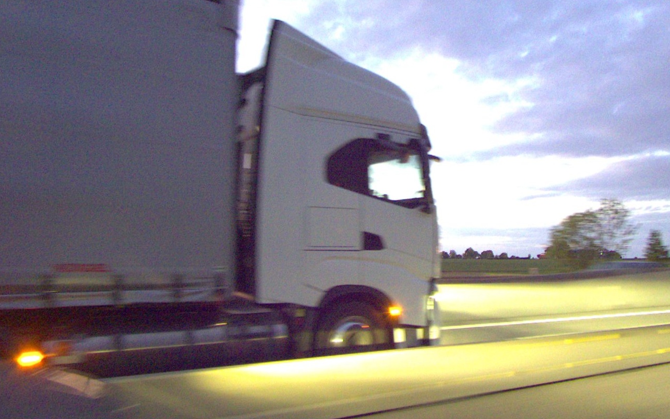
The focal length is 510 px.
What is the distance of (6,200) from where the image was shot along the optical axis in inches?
173

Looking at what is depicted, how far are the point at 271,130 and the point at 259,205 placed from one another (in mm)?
784

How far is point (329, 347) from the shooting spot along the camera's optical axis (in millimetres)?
5726

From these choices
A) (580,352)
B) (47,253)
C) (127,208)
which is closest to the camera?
(47,253)

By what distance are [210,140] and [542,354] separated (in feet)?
14.3

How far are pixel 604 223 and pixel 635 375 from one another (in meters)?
53.1

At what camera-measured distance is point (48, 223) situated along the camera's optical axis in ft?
15.8

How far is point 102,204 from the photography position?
475cm

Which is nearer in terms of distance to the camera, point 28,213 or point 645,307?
point 28,213

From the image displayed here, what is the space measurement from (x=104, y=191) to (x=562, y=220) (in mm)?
52493

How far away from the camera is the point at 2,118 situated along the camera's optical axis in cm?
441

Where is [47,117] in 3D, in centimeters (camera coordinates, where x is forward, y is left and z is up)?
(452, 238, 72)

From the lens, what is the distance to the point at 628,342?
657 centimetres

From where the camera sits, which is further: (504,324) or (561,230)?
(561,230)

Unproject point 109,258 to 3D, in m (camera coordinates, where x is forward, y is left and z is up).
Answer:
(4.74, 2.01, -0.43)

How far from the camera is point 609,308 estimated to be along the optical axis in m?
13.9

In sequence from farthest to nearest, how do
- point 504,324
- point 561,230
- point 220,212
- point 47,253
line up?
point 561,230, point 504,324, point 220,212, point 47,253

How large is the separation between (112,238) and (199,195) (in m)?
0.86

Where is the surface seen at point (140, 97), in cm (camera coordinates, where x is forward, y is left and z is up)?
(502, 180, 99)

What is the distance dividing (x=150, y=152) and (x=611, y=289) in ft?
45.0

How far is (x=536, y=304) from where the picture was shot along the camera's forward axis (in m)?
12.6

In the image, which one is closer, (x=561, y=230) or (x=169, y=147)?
(x=169, y=147)

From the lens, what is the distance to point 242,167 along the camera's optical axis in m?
5.40
